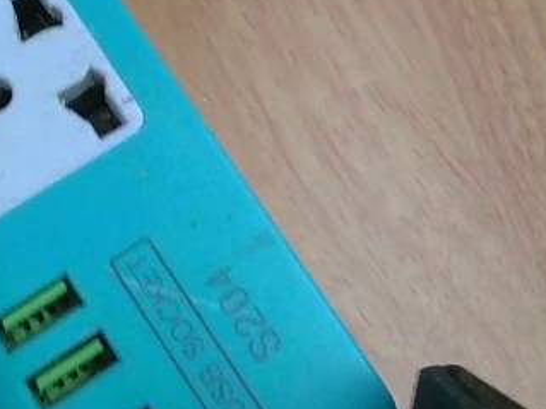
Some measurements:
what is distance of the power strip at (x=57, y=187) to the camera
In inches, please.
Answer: The power strip at (x=57, y=187) is at a depth of 3.7 in.
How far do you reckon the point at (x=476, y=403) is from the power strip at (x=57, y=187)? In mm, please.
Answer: The Euclidean distance from the point at (x=476, y=403) to the power strip at (x=57, y=187) measures 62 mm.
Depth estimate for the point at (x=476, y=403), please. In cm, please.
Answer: The distance from the camera to the point at (x=476, y=403) is 8.7 cm.
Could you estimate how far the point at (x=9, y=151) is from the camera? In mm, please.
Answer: Along the camera's viewing axis, the point at (x=9, y=151) is 95 mm out.
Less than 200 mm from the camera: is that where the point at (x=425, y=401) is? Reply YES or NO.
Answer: YES
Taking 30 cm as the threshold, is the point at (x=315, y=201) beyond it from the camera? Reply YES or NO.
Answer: NO
